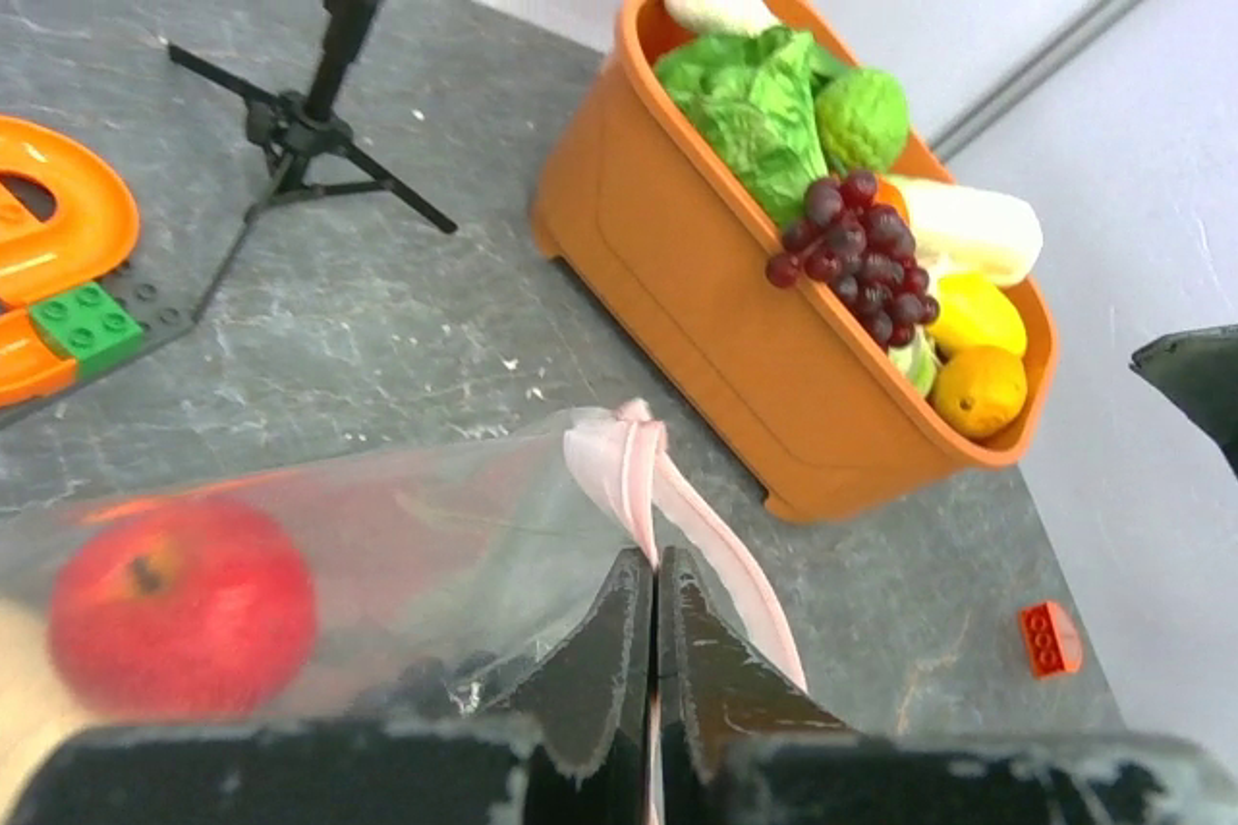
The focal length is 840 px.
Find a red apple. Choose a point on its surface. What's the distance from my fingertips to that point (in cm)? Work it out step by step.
Where the fingertips would meet: pixel (656, 571), depth: about 14.9 cm
Red apple: pixel (186, 623), depth: about 28.8 cm
Ahead = object depth - fingertip depth = 28.8 - 14.9 = 13.9 cm
Right of the fingertips: about -16.5 cm
Down from the fingertips: about 3.6 cm
Total distance = sqrt(ahead^2 + right^2 + down^2) = sqrt(13.9^2 + (-16.5)^2 + 3.6^2) = 21.9 cm
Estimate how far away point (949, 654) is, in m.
0.685
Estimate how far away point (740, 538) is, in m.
0.597
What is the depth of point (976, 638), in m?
0.716
